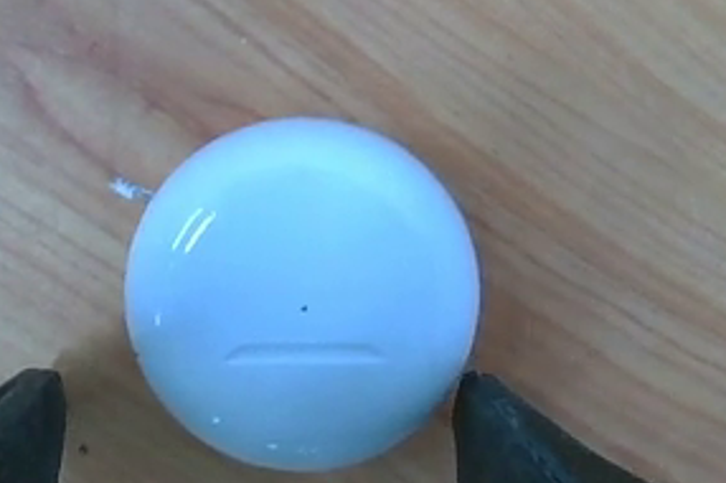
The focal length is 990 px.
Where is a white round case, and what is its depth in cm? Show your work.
Position in the image: (300, 293)
Edge pixels: (123, 294), (478, 294)
Span in the image = 478 - 123 = 355 px
Actual span ≈ 4.8 cm
Depth = focal length × actual span / span in the image = 990 × 4.8 / 355 = 13.4 cm
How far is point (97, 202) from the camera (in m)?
0.15
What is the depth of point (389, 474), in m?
0.16
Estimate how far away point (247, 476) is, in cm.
15.6
